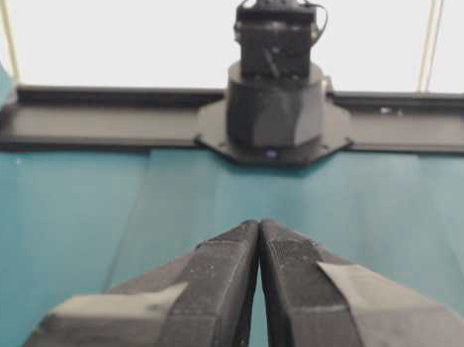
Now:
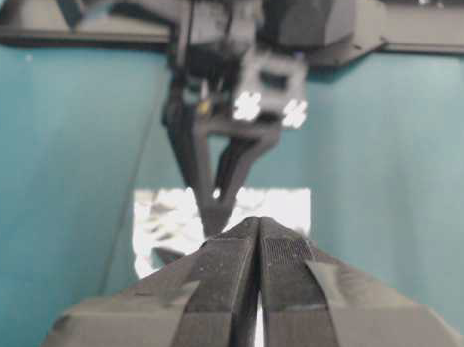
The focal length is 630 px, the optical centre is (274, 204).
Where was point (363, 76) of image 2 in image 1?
[331, 171]
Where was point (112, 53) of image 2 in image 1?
[98, 156]
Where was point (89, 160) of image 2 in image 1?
[73, 245]
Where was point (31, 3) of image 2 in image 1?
[23, 115]
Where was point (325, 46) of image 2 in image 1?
[295, 146]
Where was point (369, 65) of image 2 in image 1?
[336, 162]
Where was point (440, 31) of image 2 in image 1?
[401, 134]
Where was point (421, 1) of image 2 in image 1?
[383, 110]
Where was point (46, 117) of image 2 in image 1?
[33, 209]
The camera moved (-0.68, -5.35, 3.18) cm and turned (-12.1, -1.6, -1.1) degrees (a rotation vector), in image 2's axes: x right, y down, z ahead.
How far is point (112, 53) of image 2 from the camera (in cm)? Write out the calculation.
Same point in image 1: (98, 156)
Lens distortion: small
Without the rotation = (98, 156) rotated by (12.1, 1.6, 1.1) degrees = (113, 15)
Shift in y = 15 - 53 = -38 px
Pixels from centre = 15 - 204 = -189 px
Depth = (focal length * move down - pixels from centre * move ahead) / shift = (630 * (-5.35) - (-189) * 3.18) / (-38) = (-3370.5 - (-601.02)) / (-38) = -2769.48 / (-38) = 72.9 cm
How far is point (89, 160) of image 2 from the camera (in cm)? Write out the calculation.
Same point in image 1: (73, 245)
Lens distortion: small
Without the rotation = (73, 245) rotated by (12.1, 1.6, 1.1) degrees = (91, 108)
Shift in y = 108 - 160 = -52 px
Pixels from centre = 108 - 204 = -96 px
Depth = (focal length * move down - pixels from centre * move ahead) / shift = (630 * (-5.35) - (-96) * 3.18) / (-52) = (-3370.5 - (-305.28)) / (-52) = -3065.22 / (-52) = 58.9 cm
